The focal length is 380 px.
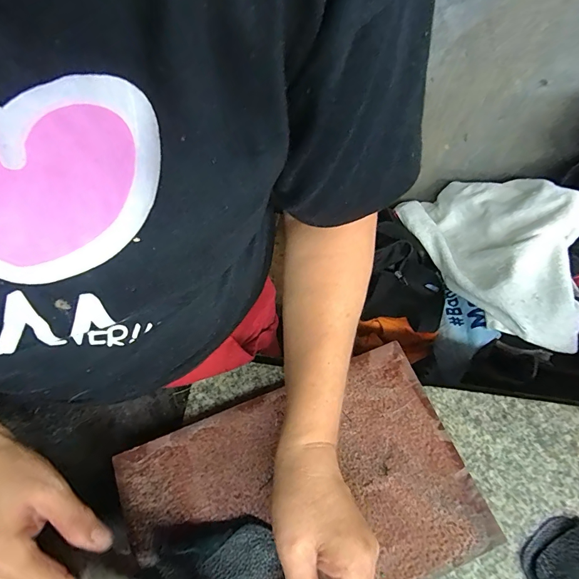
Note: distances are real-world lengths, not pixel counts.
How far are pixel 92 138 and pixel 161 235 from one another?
49 mm

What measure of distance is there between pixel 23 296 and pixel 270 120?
15.5 centimetres

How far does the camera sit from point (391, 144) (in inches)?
9.45

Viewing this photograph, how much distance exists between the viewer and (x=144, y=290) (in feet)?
0.661

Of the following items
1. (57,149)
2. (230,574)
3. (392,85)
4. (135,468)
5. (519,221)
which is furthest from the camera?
(519,221)

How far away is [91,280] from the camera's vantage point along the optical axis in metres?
0.194

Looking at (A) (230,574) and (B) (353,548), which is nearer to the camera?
(B) (353,548)

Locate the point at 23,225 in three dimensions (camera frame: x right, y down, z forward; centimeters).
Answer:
(-12.1, -2.9, 17.1)

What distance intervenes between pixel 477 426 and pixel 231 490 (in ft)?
0.769

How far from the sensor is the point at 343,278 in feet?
1.024

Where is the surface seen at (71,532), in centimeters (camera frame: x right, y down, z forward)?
(-14.6, 16.3, 25.0)

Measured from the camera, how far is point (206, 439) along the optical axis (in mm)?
334

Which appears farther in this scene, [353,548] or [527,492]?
[527,492]

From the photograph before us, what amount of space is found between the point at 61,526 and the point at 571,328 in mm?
624

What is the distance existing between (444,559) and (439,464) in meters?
0.068

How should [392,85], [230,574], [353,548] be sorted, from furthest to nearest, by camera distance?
[230,574] > [353,548] > [392,85]

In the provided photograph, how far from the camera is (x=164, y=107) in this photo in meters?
0.151

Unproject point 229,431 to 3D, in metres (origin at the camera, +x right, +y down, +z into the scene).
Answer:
(-0.054, 0.126, 0.338)

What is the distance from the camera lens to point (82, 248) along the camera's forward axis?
18.2 centimetres

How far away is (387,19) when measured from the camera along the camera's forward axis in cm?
16.4

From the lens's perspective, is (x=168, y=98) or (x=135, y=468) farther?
(x=135, y=468)

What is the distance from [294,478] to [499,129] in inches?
27.55

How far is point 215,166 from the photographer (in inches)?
6.93
